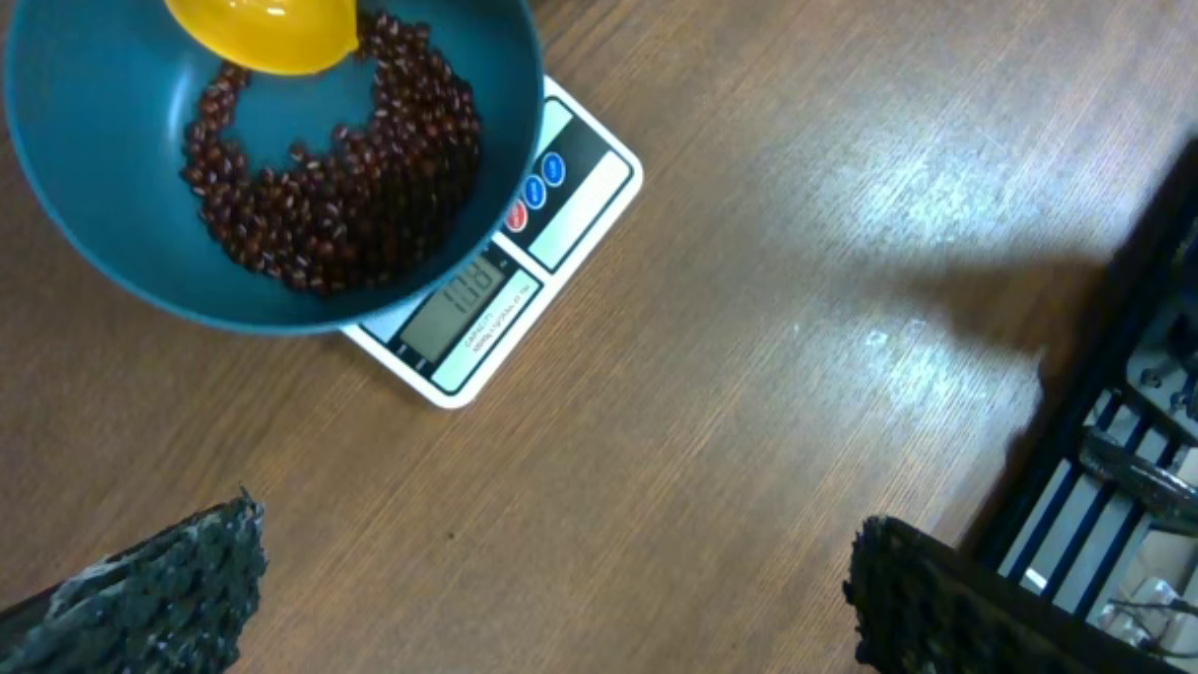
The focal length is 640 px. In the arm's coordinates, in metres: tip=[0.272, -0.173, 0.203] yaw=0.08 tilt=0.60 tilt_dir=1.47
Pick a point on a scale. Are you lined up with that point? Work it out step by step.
Scale: pixel (442, 337)
Spot straight below the gripper: (511, 451)
Error right in the image ≈ -0.033 m
Error up in the image ≈ 0.052 m
Image right, in the arm's axes = (cos(yaw), sin(yaw)) = (cos(0.08), sin(0.08)) = (0.997, 0.080)
Image up, in the arm's axes = (-sin(yaw), cos(yaw)) = (-0.080, 0.997)
Move = error right * image right + error up * image up = -0.033 * (0.997, 0.080) + 0.052 * (-0.080, 0.997) = (-0.037, 0.049) m
New position = tip + move = (0.272, -0.173) + (-0.037, 0.049) = (0.235, -0.124) m
Distance to move = sqrt((-0.037)^2 + 0.049^2) = 0.061 m
Lined up (within 0.02 m)? 0.061 >= 0.02, so no
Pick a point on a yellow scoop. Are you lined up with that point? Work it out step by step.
Yellow scoop: pixel (266, 14)
Spot straight below the gripper: (511, 451)
Error right in the image ≈ -0.109 m
Error up in the image ≈ 0.183 m
Image right, in the arm's axes = (cos(yaw), sin(yaw)) = (cos(0.08), sin(0.08)) = (0.997, 0.080)
Image up, in the arm's axes = (-sin(yaw), cos(yaw)) = (-0.080, 0.997)
Move = error right * image right + error up * image up = -0.109 * (0.997, 0.080) + 0.183 * (-0.080, 0.997) = (-0.123, 0.174) m
New position = tip + move = (0.272, -0.173) + (-0.123, 0.174) = (0.149, 0.001) m
Distance to move = sqrt((-0.123)^2 + 0.174^2) = 0.213 m
Lined up (within 0.02 m)? 0.213 >= 0.02, so no
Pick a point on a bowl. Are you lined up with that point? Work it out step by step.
Bowl: pixel (105, 71)
Spot straight below the gripper: (511, 451)
Error right in the image ≈ -0.163 m
Error up in the image ≈ 0.148 m
Image right, in the arm's axes = (cos(yaw), sin(yaw)) = (cos(0.08), sin(0.08)) = (0.997, 0.080)
Image up, in the arm's axes = (-sin(yaw), cos(yaw)) = (-0.080, 0.997)
Move = error right * image right + error up * image up = -0.163 * (0.997, 0.080) + 0.148 * (-0.080, 0.997) = (-0.174, 0.135) m
New position = tip + move = (0.272, -0.173) + (-0.174, 0.135) = (0.098, -0.038) m
Distance to move = sqrt((-0.174)^2 + 0.135^2) = 0.220 m
Lined up (within 0.02 m)? 0.220 >= 0.02, so no
